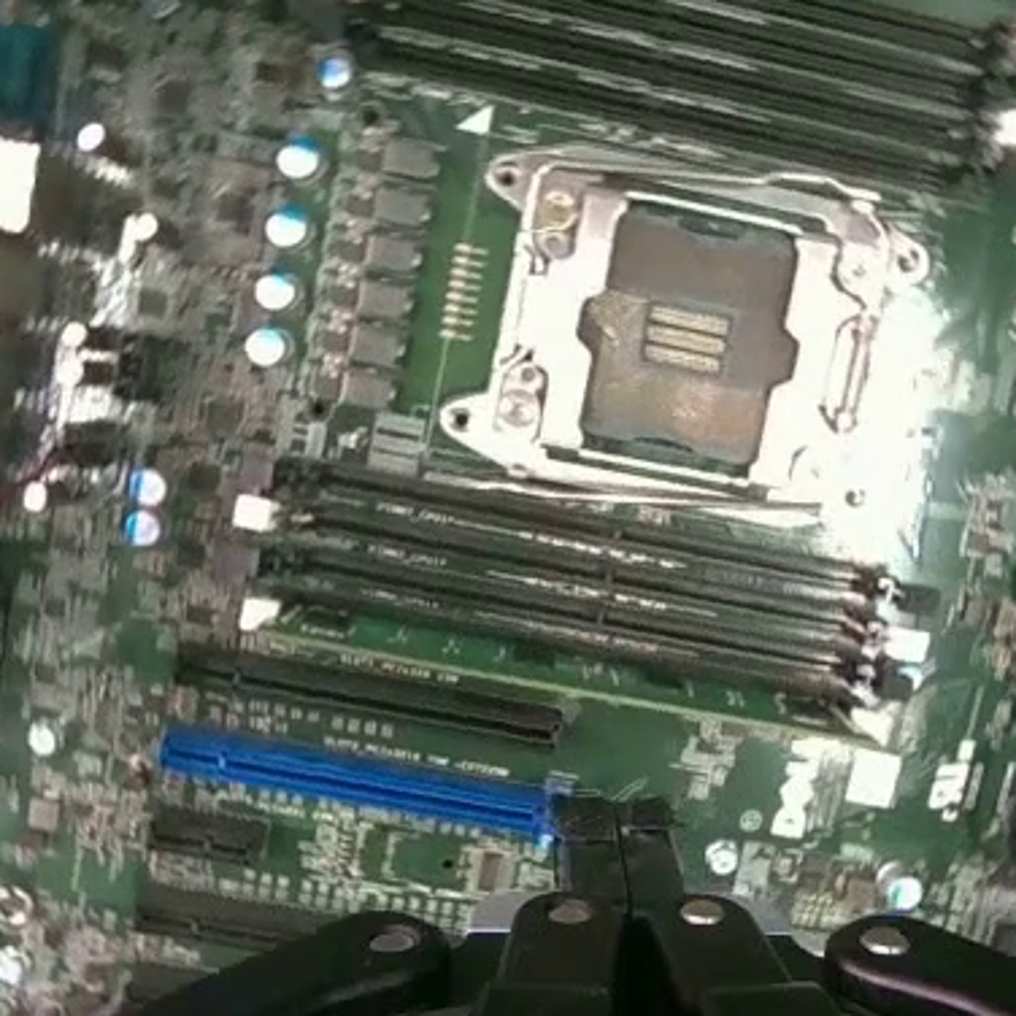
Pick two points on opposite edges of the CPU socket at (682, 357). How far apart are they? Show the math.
Physical size ≈ 7.4 cm
Edge pixels: (664, 493), (707, 172)
Size in pixels = √((707 − 664)² + (493 − 172)²) = 324 px
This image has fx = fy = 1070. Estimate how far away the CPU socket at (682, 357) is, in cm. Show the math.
Depth = focal length × physical size ÷ size in pixels = 1070 × 7.4 ÷ 324 = 24.4 cm
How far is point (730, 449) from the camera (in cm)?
24.7
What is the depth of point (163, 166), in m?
0.237
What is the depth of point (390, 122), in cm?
23.8
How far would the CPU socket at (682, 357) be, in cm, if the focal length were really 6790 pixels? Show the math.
Depth = focal length × physical size ÷ size in pixels = 6790 × 7.4 ÷ 324 = 155.1 cm
